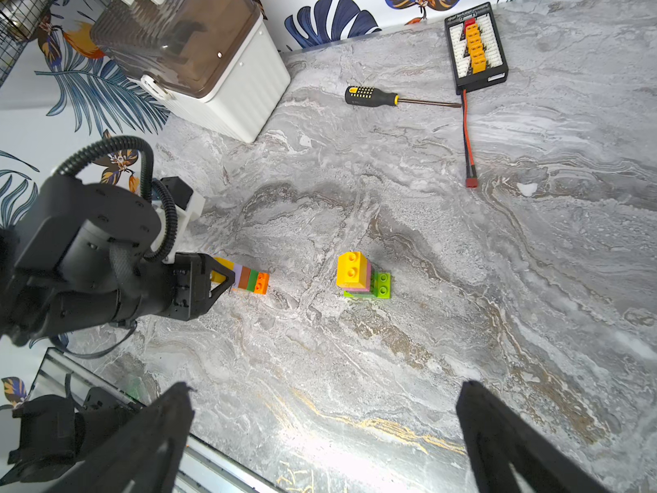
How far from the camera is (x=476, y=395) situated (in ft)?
0.286

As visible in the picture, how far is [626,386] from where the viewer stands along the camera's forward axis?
0.260 m

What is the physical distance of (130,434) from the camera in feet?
0.234

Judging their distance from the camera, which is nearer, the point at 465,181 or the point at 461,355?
the point at 461,355

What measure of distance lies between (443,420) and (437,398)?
20 millimetres

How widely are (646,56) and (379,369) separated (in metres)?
0.498

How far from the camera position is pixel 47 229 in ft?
0.642

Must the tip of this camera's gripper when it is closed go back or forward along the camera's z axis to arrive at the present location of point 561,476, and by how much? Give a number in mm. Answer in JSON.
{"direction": "back", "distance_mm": 37}

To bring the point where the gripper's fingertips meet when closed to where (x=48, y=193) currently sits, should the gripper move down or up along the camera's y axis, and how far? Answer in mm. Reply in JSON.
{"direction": "up", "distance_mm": 84}

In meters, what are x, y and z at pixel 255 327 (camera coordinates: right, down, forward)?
(-0.115, 0.117, 0.433)

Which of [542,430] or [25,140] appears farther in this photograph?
[25,140]

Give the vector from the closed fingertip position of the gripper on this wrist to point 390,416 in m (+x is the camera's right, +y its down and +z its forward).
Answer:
(0.072, 0.136, 0.229)

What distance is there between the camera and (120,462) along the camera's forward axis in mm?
65

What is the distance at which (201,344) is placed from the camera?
46.2cm

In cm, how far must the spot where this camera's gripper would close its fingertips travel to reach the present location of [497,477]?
5.2

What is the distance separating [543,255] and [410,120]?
0.265m

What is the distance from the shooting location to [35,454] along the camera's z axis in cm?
34.8

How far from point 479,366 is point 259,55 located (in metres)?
0.580

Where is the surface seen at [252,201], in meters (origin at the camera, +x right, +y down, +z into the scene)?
(-0.145, -0.079, 0.524)

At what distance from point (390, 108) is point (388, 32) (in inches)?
7.67

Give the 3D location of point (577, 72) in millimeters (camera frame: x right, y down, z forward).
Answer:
(339, -220, 370)

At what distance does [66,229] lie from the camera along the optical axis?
0.203 meters

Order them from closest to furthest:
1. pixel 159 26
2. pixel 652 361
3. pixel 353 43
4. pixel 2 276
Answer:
pixel 2 276
pixel 652 361
pixel 159 26
pixel 353 43

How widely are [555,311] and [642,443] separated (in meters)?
0.113

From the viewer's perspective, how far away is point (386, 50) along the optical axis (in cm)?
52.0

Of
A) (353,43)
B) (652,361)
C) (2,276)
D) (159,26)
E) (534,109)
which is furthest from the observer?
(353,43)
